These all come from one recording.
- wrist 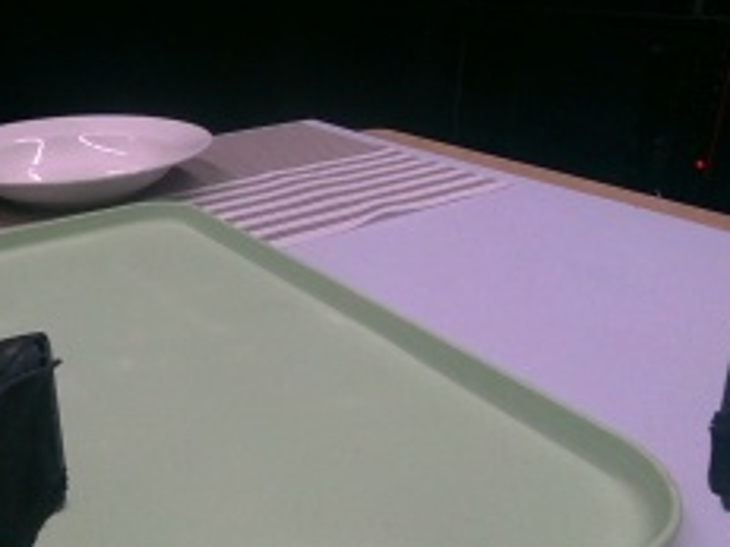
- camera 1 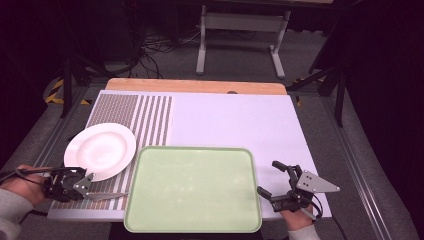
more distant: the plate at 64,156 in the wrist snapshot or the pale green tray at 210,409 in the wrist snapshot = the plate
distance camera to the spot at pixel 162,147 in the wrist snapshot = 22.9 inches
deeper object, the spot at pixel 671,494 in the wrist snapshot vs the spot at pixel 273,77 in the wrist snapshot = the spot at pixel 273,77 in the wrist snapshot
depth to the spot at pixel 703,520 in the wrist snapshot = 8.8 inches
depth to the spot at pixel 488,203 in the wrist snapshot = 20.6 inches
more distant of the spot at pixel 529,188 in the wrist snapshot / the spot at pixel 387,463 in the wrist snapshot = the spot at pixel 529,188 in the wrist snapshot
